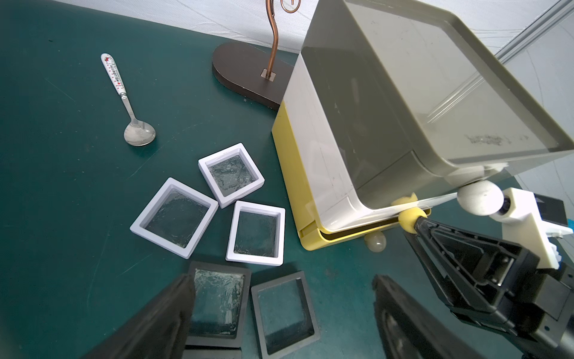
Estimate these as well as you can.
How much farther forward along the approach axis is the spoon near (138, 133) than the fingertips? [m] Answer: 0.201
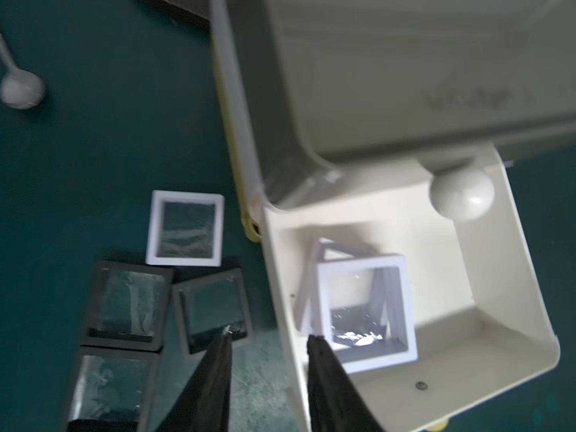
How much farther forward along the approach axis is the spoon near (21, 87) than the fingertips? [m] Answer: 0.213
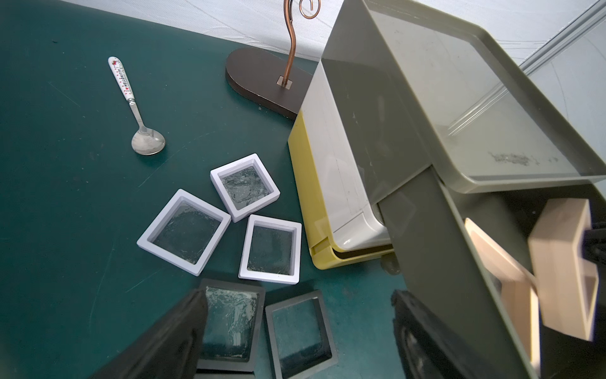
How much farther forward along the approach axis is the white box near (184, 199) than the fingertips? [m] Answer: 0.155
